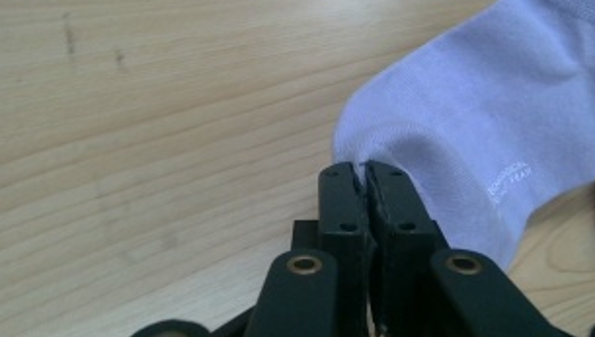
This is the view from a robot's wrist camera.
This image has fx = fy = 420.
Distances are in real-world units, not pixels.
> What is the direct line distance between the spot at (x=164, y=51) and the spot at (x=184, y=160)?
0.064 metres.
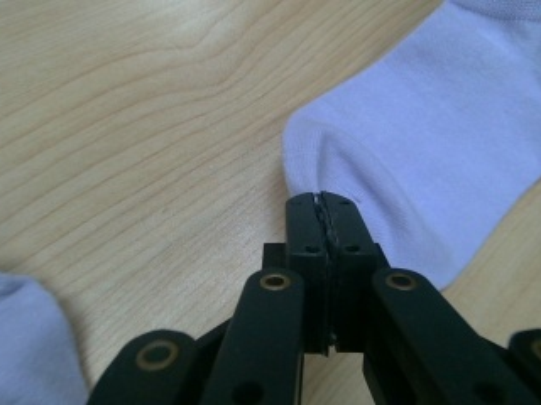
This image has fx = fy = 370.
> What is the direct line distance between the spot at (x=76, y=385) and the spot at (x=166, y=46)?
0.134 metres.
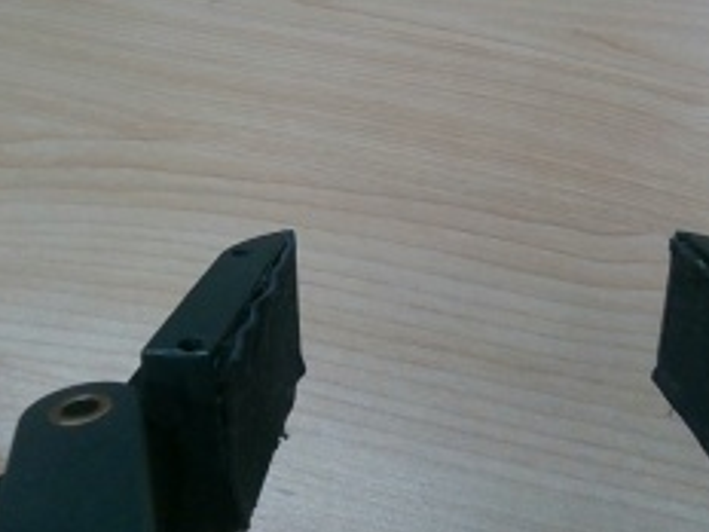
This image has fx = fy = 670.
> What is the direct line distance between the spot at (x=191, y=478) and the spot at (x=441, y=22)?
0.217 metres.
